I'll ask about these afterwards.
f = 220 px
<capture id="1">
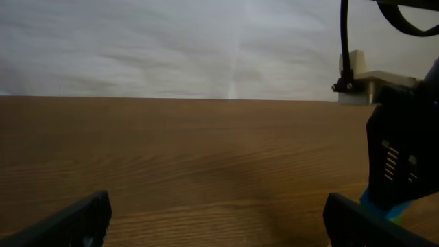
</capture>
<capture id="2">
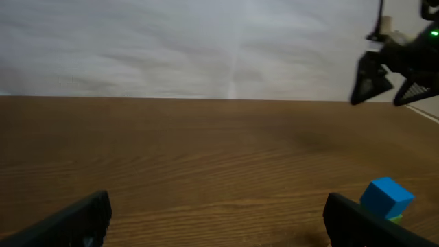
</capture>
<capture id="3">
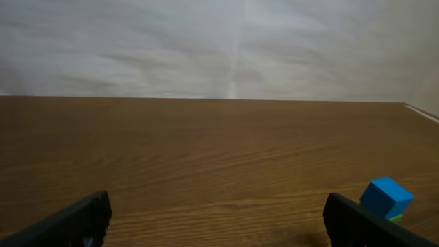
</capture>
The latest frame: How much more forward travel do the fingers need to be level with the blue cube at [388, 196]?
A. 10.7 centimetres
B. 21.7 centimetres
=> A
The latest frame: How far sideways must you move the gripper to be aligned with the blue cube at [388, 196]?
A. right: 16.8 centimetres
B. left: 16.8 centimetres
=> A
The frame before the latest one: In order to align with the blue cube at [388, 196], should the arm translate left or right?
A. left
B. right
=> B
